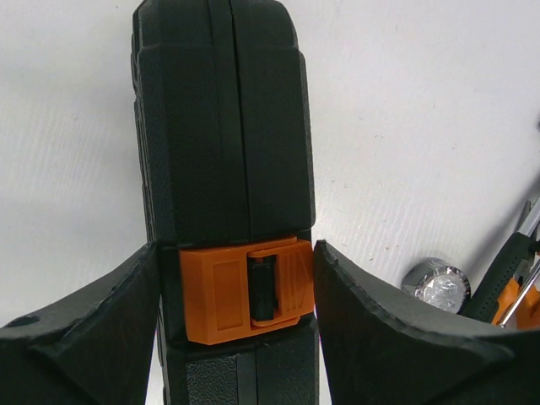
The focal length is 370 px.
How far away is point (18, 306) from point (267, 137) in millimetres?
236

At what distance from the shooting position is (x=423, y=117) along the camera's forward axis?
316 millimetres

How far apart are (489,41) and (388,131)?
4.50 inches

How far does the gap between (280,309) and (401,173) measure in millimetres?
209

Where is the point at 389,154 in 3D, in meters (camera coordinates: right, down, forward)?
(0.096, -0.039, 0.312)

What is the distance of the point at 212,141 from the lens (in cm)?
13.6

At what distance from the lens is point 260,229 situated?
0.473 feet

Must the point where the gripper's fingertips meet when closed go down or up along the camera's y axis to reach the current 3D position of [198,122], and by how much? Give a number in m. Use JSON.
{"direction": "up", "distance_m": 0.046}

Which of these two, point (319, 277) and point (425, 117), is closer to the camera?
point (319, 277)

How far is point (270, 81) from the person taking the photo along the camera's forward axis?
144 mm

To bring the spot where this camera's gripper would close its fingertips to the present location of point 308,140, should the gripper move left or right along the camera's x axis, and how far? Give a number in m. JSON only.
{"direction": "right", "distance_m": 0.029}

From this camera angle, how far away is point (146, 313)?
0.116m

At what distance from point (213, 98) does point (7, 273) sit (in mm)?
223

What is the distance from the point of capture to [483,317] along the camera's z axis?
1.021 feet

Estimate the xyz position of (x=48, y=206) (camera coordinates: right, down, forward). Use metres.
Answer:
(-0.158, 0.002, 0.255)

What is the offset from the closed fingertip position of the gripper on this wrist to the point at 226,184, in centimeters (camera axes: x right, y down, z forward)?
(-0.3, -2.3, -1.0)

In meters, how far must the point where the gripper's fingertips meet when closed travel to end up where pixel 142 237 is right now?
0.149

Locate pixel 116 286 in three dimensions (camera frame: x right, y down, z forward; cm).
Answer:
(-4.1, 2.2, 9.7)

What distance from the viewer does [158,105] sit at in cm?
13.0

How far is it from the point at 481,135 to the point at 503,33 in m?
0.084

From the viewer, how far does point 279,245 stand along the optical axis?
147 millimetres

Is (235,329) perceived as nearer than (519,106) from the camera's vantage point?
Yes

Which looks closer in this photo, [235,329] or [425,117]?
[235,329]

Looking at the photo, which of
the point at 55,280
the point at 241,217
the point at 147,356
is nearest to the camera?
the point at 147,356

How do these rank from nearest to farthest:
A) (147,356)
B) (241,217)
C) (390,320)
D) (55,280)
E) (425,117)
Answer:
(390,320) < (147,356) < (241,217) < (55,280) < (425,117)

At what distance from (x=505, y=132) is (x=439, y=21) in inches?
4.37

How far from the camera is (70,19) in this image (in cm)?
24.7
